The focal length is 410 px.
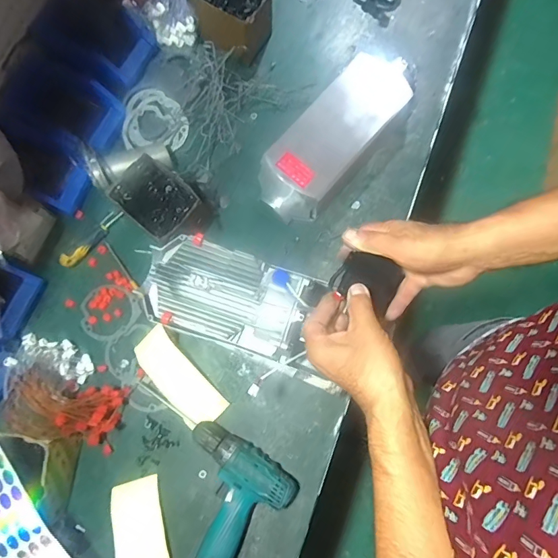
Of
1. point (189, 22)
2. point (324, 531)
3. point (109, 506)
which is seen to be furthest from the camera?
point (324, 531)

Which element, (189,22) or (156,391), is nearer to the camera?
(156,391)

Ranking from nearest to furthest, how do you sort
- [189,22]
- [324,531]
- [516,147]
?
[189,22], [324,531], [516,147]

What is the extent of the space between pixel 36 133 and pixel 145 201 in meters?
0.222

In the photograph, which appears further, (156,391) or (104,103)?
(104,103)

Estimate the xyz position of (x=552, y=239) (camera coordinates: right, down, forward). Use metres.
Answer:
(0.246, -0.035, 0.353)

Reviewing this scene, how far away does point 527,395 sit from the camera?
284mm

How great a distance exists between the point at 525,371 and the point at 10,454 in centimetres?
69.2

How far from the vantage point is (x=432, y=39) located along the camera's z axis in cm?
84.3

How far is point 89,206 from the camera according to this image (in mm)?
791

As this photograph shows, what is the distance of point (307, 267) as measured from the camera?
0.745 meters

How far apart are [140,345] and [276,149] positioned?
41.0 cm

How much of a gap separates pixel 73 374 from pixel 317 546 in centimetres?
114.8

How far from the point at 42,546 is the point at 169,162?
629 millimetres

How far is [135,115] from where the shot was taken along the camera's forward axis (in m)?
0.796

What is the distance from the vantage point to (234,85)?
2.619ft

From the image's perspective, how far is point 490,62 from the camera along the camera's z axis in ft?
5.223

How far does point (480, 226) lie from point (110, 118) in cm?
69.3

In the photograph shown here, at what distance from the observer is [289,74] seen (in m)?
0.830

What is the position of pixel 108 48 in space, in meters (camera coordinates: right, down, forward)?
(-0.348, -0.472, 0.889)

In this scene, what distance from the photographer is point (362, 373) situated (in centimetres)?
36.6

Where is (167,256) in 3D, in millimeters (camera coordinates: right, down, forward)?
(-162, -32, 617)

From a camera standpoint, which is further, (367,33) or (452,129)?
(452,129)
